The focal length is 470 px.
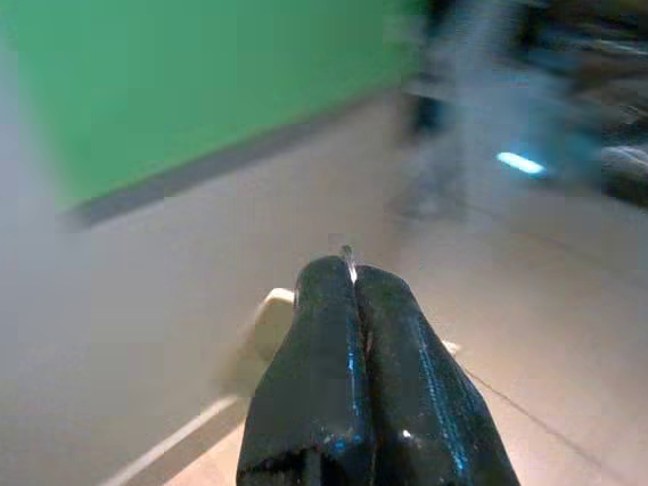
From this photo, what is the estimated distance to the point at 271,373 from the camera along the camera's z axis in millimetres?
70

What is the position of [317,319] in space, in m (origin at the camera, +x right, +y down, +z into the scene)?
(-0.001, 0.012, 0.073)

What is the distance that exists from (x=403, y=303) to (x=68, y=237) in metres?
0.552

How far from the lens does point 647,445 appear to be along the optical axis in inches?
34.35

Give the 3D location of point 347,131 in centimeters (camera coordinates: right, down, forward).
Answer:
(4.3, -20.3, 85.0)

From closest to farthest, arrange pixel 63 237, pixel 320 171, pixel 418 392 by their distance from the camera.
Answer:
1. pixel 418 392
2. pixel 63 237
3. pixel 320 171

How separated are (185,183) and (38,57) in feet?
0.752

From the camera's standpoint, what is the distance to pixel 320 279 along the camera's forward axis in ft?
0.282

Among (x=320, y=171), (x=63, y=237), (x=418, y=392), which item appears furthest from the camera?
(x=320, y=171)

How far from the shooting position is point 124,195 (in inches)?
22.06

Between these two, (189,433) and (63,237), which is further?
(189,433)

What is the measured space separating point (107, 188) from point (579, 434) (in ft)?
3.055

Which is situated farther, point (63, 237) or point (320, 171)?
point (320, 171)

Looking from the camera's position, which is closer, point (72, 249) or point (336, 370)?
point (336, 370)

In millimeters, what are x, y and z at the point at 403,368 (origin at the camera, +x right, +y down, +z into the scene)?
(11, 17, 63)

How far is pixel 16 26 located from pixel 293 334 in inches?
18.77

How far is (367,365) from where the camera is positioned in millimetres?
67

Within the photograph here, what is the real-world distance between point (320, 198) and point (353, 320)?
0.800 meters

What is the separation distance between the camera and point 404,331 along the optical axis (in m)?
0.068

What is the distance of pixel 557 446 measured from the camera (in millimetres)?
874

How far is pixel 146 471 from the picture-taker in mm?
812

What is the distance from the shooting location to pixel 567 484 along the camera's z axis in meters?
0.832
